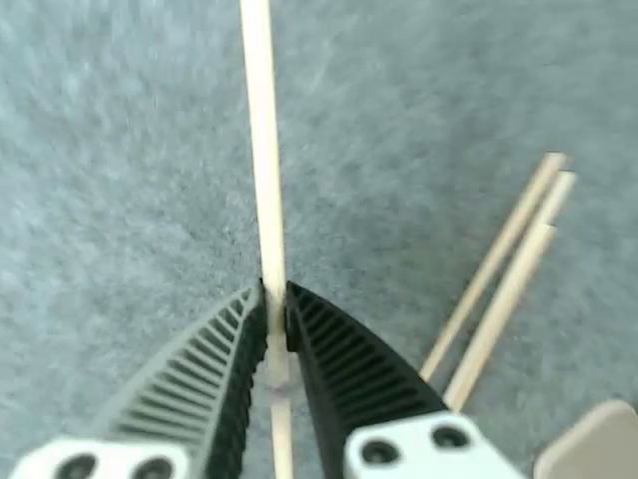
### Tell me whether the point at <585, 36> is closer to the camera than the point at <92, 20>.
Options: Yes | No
No

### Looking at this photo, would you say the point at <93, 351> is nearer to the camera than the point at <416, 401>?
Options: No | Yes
No

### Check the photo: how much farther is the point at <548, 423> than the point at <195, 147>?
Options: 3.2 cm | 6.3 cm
6.3 cm

